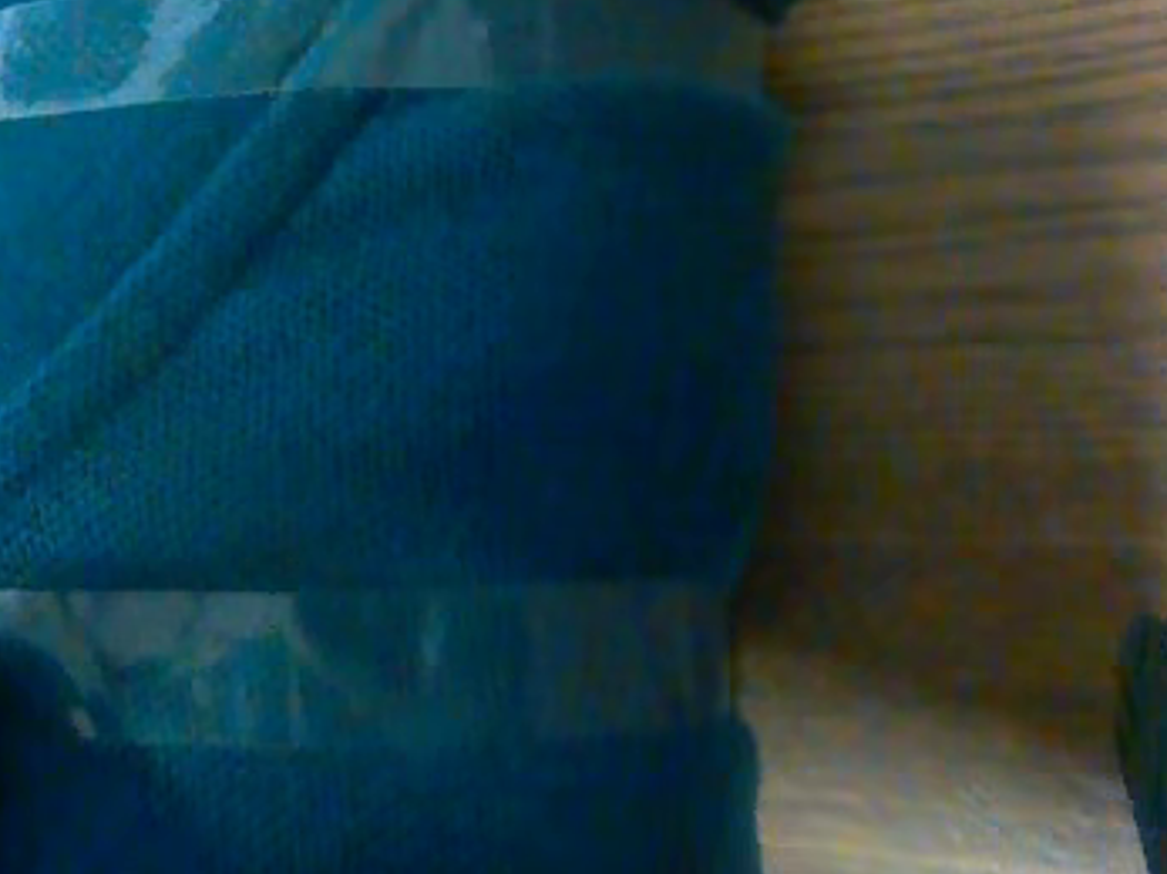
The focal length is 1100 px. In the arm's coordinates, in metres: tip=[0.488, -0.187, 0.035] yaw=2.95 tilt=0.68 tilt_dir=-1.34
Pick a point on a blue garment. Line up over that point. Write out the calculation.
Blue garment: pixel (324, 337)
Where the gripper would land: (502, 698)
Error right in the picture ≈ -0.011 m
Error up in the picture ≈ 0.029 m
Picture right, in the arm's axes = (cos(yaw), sin(yaw)) = (cos(2.95), sin(2.95)) = (-0.982, 0.190)
Picture up, in the arm's axes = (-sin(yaw), cos(yaw)) = (-0.190, -0.982)
Move = error right · picture right + error up · picture up = -0.011 · (-0.982, 0.190) + 0.029 · (-0.190, -0.982) = (0.005, -0.031) m
Target = tip + move = (0.488, -0.187) + (0.005, -0.031) = (0.493, -0.218) m
Length of the move = √(0.005² + (-0.031)²) = 0.031 m
Lined up to begin with (within 0.02 m)? 0.031 ≥ 0.02, so no
